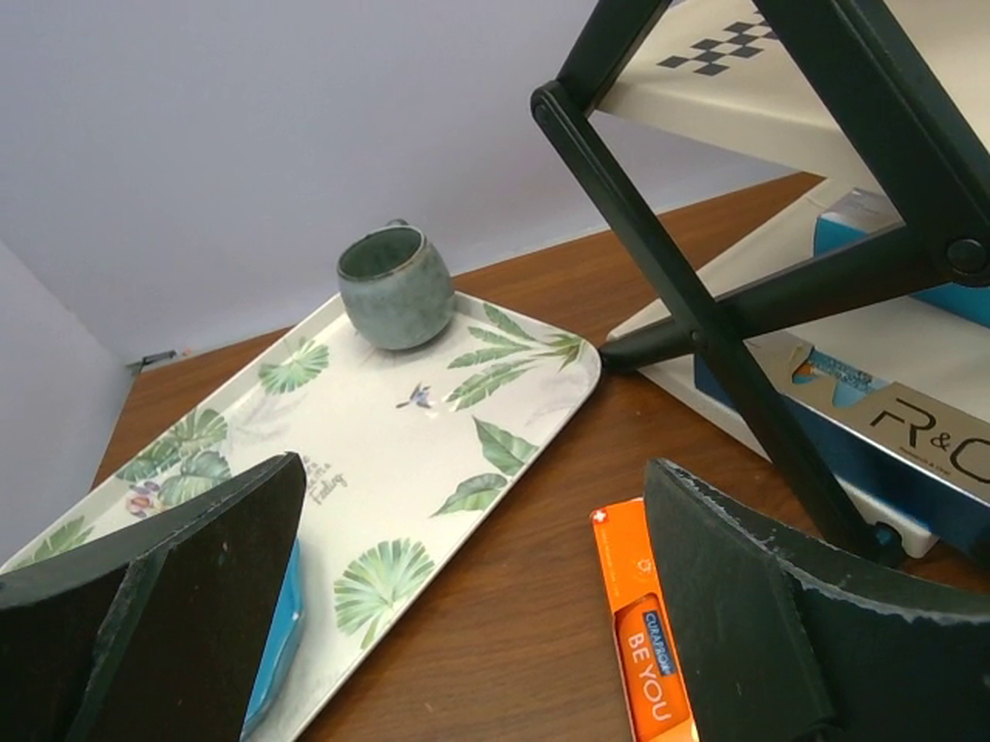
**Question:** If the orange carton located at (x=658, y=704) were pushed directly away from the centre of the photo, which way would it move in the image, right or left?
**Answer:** right

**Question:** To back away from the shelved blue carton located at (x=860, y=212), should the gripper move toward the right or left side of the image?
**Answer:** left

